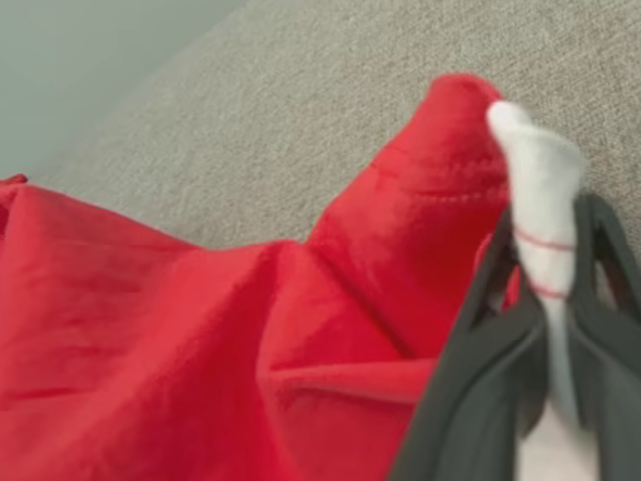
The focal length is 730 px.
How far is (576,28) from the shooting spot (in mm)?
175

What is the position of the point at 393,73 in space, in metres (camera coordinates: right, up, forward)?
(0.022, 0.052, 0.228)

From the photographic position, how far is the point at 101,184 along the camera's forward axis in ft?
1.255

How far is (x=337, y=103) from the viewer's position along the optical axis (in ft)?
0.809

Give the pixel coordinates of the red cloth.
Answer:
(177,340)

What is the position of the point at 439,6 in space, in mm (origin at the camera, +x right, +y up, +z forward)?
(37, 75, 230)

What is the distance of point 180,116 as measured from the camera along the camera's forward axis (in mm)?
356

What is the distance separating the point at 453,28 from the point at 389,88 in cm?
2.7

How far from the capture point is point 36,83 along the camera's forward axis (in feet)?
2.680

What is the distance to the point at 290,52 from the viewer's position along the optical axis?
299 mm

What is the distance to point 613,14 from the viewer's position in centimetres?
16.7

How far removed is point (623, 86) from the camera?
0.154 m
